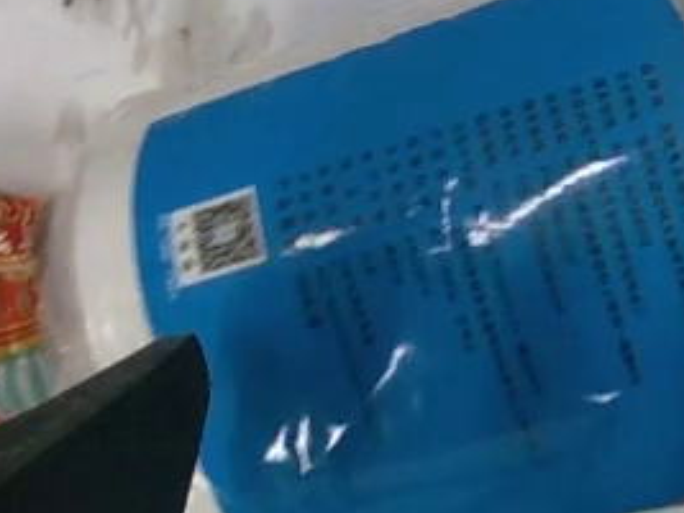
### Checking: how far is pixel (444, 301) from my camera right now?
15.2 cm.

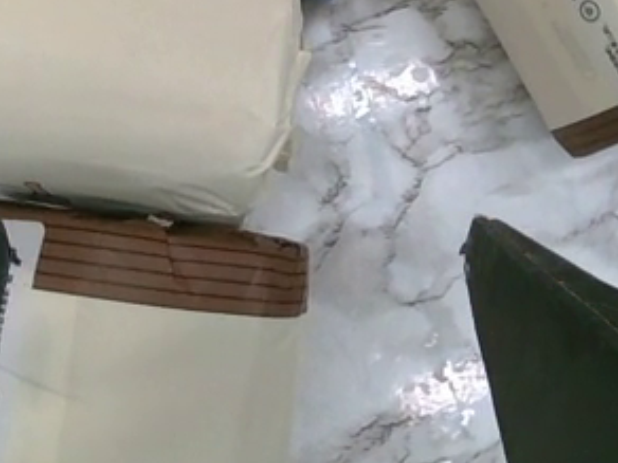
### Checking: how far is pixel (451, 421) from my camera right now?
37.3 cm.

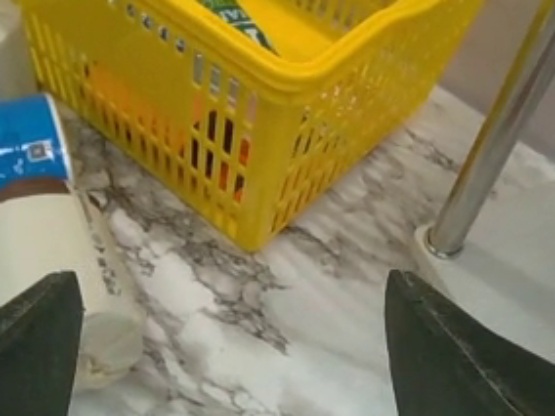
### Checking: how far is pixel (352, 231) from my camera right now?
64.8 cm.

